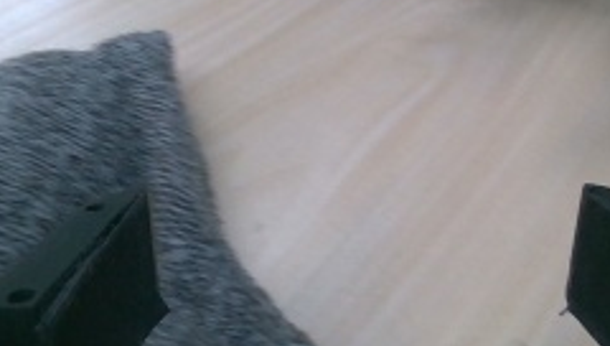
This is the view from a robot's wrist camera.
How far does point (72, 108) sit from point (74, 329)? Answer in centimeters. Around 9.5 centimeters.
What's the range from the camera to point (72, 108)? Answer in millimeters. Around 150 millimeters.
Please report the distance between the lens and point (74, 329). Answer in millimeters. Around 69 millimeters.
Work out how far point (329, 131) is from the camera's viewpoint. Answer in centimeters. Around 20.1 centimeters.
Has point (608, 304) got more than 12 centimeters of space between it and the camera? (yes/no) No.
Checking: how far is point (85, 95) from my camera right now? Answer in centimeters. Around 15.5 centimeters.
